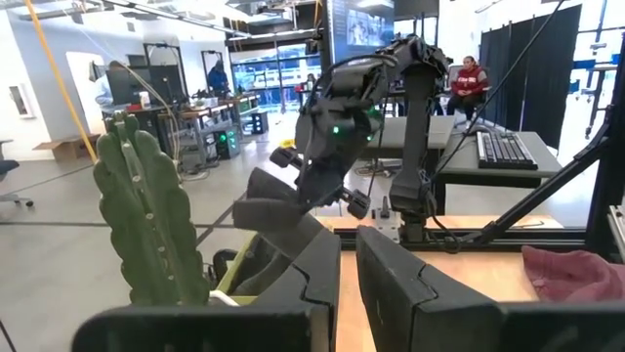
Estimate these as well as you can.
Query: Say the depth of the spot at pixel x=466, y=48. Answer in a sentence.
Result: The z-distance from the camera to the spot at pixel x=466, y=48 is 466.5 centimeters.
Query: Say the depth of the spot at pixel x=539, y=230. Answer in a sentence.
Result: The z-distance from the camera to the spot at pixel x=539, y=230 is 70.9 centimeters.
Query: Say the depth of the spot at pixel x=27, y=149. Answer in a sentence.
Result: The z-distance from the camera to the spot at pixel x=27, y=149 is 521.5 centimeters.
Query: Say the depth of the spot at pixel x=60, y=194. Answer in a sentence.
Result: The z-distance from the camera to the spot at pixel x=60, y=194 is 408.7 centimeters.
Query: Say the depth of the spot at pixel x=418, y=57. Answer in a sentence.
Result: The z-distance from the camera to the spot at pixel x=418, y=57 is 57.4 centimeters.
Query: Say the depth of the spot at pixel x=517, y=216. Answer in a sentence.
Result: The z-distance from the camera to the spot at pixel x=517, y=216 is 64.4 centimeters.
